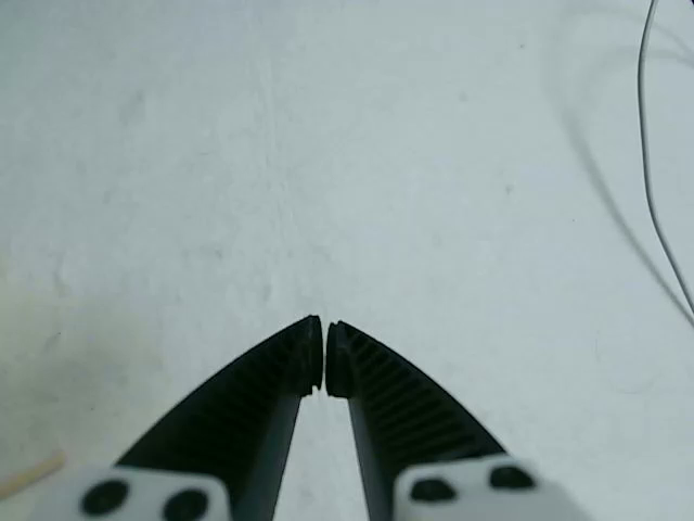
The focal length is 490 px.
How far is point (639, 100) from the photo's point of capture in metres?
0.354

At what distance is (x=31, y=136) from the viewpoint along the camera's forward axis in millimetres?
286

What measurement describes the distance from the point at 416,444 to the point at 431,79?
0.295 meters

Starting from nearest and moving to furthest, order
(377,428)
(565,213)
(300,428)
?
(377,428) → (300,428) → (565,213)

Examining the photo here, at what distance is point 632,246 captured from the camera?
0.313m

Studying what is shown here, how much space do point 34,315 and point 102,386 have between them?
5.2cm

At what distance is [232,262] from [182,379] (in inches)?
2.65

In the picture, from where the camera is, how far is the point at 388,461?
8.5 centimetres

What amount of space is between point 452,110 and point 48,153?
250 mm

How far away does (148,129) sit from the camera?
0.297 meters

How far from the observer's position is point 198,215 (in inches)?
11.15

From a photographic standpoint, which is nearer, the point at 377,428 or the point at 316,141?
the point at 377,428

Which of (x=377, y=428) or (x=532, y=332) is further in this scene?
(x=532, y=332)

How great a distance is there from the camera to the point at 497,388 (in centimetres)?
27.3

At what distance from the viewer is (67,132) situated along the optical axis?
0.289 metres

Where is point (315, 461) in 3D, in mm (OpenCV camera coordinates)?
(-13, 104, 248)

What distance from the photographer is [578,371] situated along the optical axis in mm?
282

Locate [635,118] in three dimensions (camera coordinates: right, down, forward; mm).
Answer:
(208, -96, 348)

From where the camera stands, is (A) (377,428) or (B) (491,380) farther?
(B) (491,380)

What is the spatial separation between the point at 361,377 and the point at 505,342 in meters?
0.195

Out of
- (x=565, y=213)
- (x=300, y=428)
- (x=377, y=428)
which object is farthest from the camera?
(x=565, y=213)

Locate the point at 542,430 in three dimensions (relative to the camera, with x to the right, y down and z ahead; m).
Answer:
(0.110, 0.095, 0.268)

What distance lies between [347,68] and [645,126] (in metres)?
0.212
